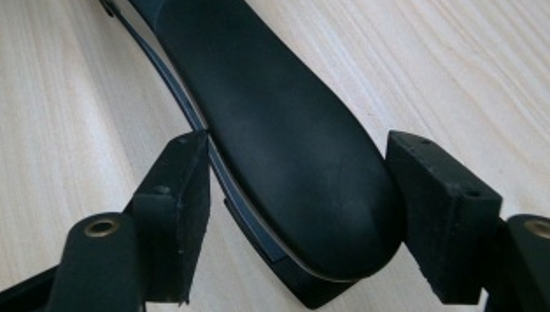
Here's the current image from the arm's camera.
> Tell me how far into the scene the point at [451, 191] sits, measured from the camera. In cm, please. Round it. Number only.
7
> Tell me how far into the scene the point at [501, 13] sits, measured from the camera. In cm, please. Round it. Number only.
21
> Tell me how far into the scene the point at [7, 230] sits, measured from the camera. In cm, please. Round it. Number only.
19
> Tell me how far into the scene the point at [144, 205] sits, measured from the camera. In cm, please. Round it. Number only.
7
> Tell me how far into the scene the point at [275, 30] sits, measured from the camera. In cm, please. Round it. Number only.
21
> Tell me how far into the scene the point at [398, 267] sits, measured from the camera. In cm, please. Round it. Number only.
18
